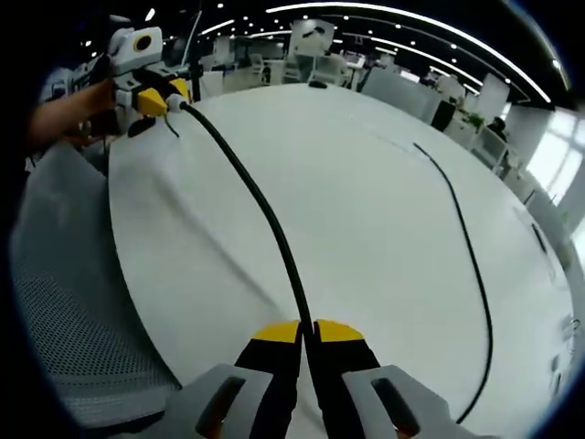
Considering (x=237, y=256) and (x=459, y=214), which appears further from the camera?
(x=459, y=214)

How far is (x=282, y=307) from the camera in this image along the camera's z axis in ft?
0.499

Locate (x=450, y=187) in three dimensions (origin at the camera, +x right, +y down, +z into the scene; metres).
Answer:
(0.334, -0.086, 0.328)

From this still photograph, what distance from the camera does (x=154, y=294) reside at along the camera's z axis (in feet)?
0.453

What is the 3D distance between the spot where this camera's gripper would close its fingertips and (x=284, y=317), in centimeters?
2.9

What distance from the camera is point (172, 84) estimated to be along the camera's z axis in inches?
5.69

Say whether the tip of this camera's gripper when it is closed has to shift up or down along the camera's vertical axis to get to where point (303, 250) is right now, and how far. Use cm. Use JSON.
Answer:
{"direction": "up", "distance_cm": 3.8}

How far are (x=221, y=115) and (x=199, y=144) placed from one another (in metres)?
0.176

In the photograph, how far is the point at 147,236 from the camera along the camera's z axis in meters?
0.177

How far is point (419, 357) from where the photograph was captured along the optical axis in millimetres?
125

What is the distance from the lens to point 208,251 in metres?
0.177

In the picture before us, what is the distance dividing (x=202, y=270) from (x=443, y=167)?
0.561m

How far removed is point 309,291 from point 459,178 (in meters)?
0.503

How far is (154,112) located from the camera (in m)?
0.137

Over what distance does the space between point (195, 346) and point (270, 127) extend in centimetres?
40.9

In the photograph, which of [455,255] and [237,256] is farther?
[455,255]

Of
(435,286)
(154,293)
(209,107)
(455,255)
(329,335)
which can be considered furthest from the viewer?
(209,107)

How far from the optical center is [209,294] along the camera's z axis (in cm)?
15.0

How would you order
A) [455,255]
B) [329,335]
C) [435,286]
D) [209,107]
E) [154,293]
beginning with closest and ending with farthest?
[329,335], [154,293], [435,286], [455,255], [209,107]

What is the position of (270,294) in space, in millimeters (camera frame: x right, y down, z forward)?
(-25, 59, 158)

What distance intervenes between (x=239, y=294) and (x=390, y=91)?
1224mm

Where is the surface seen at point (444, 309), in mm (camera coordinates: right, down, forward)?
(162, 93, 156)

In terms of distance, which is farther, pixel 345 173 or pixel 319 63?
pixel 319 63

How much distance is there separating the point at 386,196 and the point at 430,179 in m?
0.167

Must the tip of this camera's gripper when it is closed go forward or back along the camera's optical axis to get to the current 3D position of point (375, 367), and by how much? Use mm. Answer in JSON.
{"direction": "back", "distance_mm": 72}

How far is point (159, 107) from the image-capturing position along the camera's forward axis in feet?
0.439

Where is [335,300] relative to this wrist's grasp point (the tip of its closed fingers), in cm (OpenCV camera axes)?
(2.8, 0.4, 3.6)
